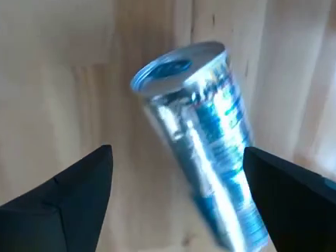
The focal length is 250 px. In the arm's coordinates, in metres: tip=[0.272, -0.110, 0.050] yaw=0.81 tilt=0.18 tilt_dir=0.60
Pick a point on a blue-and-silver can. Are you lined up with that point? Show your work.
Blue-and-silver can: at (206, 135)
Spot straight below the gripper: (161, 105)
Gap right in the picture ≈ 0.012 m
Gap up in the picture ≈ 0.005 m (measured in the arm's xy plane; from this camera angle, the point appears below the landing spot)
Picture right, in the arm's axes = (cos(yaw), sin(yaw)) = (cos(0.81), sin(0.81)) = (0.689, 0.724)
Picture up, in the arm's axes = (-sin(yaw), cos(yaw)) = (-0.724, 0.689)
Move = gap right × picture right + gap up × picture up = 0.012 × (0.689, 0.724) + 0.005 × (-0.724, 0.689) = (0.005, 0.012) m
New position = tip + move = (0.272, -0.110) + (0.005, 0.012) = (0.277, -0.098) m
Length of the move = √(0.005² + 0.012²) = 0.013 m
Lined up (within 0.02 m)? 0.013 < 0.02, so yes
